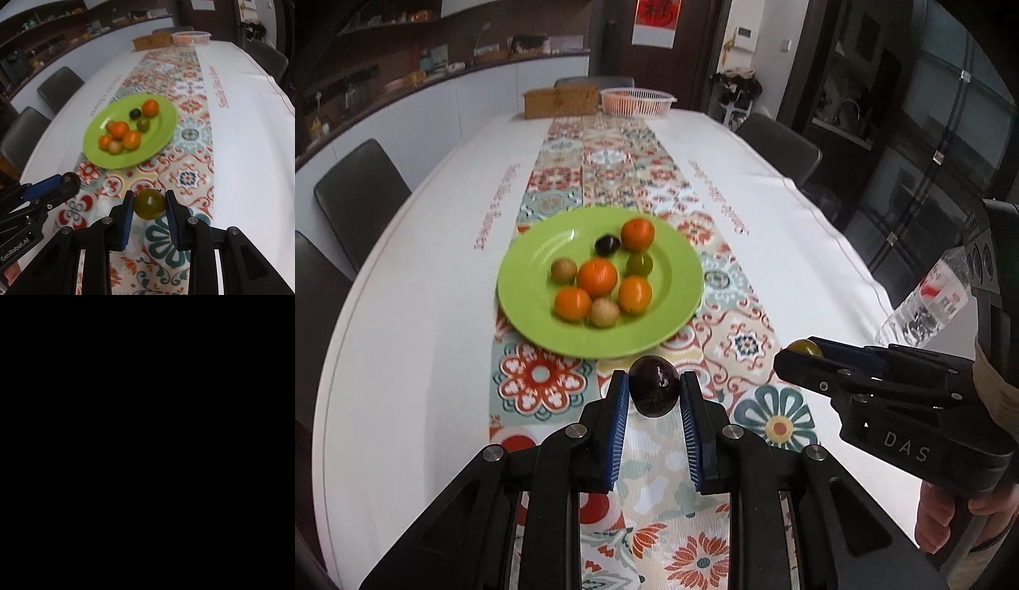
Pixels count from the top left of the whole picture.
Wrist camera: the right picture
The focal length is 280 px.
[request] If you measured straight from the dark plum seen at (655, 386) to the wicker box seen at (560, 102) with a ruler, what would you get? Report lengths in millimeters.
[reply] I'd say 964 millimeters.
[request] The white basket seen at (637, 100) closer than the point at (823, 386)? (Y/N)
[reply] N
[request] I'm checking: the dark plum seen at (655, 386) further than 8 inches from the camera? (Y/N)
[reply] N
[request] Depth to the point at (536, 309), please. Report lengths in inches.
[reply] It's roughly 10 inches from the lens.
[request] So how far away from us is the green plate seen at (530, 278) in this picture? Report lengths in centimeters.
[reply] 28 centimeters from the camera.
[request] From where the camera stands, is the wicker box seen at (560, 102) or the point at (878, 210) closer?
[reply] The wicker box seen at (560, 102) is nearer the lens.
